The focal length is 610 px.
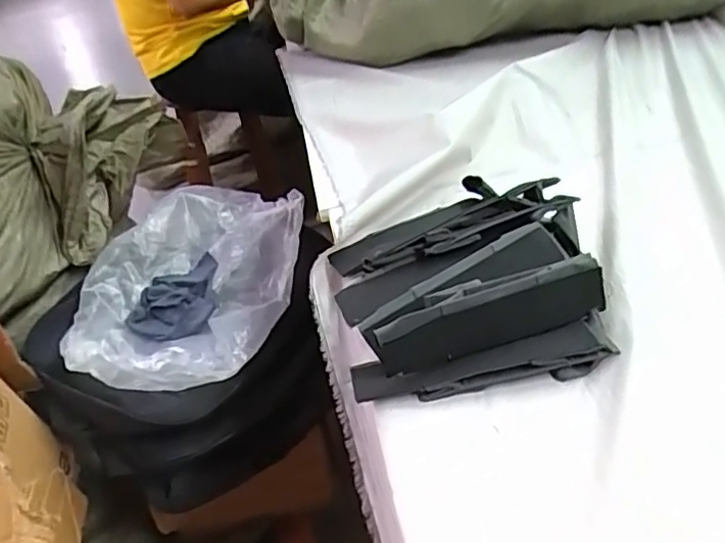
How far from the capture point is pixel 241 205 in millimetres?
1100

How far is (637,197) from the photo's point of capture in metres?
0.61

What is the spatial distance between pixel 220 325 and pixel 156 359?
0.17m

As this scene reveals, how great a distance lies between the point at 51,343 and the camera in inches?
39.74

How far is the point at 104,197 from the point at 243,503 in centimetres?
63.5

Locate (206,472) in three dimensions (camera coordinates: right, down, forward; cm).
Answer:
(-21.8, 28.1, 85.4)

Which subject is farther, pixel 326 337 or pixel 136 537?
pixel 136 537

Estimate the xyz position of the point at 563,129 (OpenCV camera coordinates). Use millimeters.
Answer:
(249, -177, 758)

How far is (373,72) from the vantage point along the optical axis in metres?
1.04

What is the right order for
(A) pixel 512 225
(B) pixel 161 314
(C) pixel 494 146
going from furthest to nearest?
1. (B) pixel 161 314
2. (C) pixel 494 146
3. (A) pixel 512 225

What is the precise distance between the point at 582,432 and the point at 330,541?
784mm

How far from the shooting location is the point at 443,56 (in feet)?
3.42

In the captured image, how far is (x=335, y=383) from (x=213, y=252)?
58.6 centimetres

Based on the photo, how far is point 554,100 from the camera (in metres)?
0.80

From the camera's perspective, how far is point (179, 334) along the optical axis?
95.4 cm

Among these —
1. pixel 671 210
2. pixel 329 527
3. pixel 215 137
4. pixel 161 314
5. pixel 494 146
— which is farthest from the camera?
pixel 215 137

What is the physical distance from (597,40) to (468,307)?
72.6cm

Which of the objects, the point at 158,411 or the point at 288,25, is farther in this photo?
the point at 288,25

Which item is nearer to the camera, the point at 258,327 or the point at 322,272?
the point at 322,272

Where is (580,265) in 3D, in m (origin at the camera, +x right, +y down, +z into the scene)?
(0.168, -0.004, 0.471)

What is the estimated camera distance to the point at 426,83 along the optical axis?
40.57 inches

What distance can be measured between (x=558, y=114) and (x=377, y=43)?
0.39 m

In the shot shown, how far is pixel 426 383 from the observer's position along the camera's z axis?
0.45m
